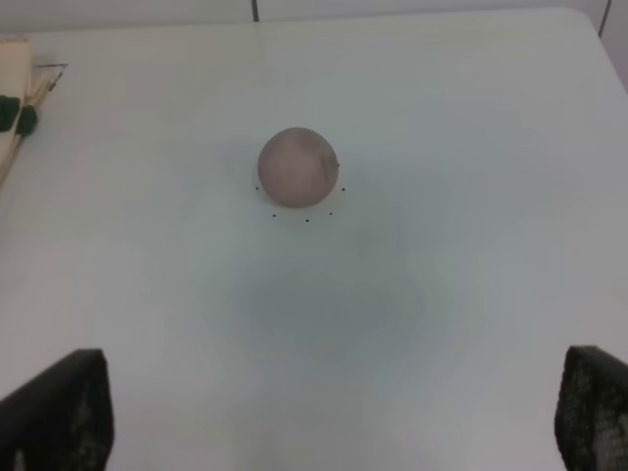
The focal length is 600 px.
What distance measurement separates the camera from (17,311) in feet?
1.485

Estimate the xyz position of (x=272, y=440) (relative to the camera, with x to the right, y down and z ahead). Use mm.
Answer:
(-28, 129, 382)

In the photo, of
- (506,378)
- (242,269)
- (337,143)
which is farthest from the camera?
(337,143)

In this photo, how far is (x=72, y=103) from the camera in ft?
2.034

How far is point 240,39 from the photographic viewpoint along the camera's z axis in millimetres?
691

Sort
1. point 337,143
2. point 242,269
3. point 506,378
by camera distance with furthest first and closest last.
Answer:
point 337,143 > point 242,269 > point 506,378

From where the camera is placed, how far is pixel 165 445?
0.381 metres

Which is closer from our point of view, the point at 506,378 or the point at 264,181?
the point at 506,378

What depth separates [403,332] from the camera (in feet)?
1.414

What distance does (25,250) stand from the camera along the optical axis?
19.35 inches

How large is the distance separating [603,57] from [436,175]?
270mm

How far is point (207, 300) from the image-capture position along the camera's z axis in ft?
1.489

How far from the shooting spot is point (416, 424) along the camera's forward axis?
0.386m

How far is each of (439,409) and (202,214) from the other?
0.826 feet

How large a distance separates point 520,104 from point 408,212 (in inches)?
7.47

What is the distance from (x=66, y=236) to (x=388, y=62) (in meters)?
0.376

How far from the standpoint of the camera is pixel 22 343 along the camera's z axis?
434 mm

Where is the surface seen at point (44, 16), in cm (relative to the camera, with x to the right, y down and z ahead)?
(-32.3, -26.3, 71.9)

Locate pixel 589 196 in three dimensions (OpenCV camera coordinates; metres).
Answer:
(0.232, -0.034, 0.513)

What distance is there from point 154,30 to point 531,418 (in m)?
0.581

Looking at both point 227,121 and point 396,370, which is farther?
point 227,121

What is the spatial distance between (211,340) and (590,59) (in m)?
0.502
